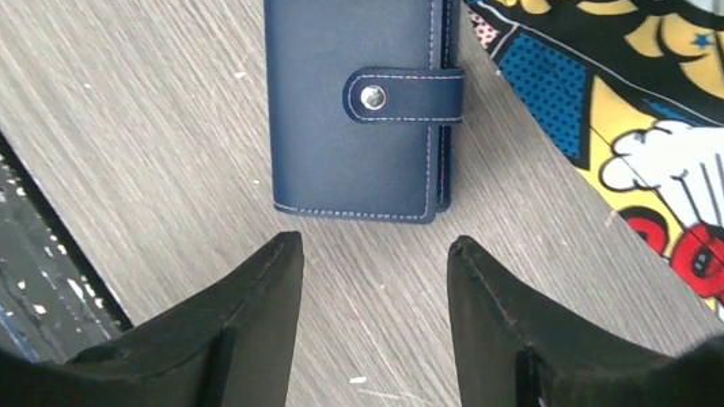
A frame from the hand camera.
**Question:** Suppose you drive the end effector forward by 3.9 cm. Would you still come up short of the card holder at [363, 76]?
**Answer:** Yes

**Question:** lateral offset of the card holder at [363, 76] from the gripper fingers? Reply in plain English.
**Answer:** Just about 0.4 cm to the left.

